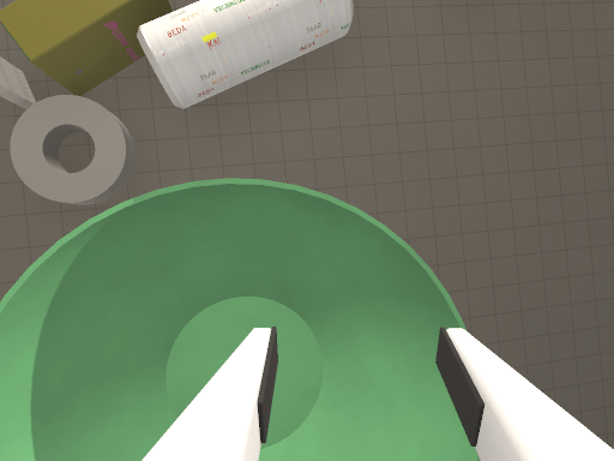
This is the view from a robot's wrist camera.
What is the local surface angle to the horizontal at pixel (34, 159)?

about 0°

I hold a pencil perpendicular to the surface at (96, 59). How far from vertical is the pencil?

about 90°

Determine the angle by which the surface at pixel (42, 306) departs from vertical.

about 27°

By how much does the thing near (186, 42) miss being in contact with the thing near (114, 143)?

about 3.8cm

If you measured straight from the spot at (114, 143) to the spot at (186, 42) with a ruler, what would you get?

about 8.2cm

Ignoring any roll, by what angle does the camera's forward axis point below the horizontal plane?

about 83°

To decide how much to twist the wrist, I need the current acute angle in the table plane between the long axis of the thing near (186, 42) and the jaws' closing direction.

about 27°

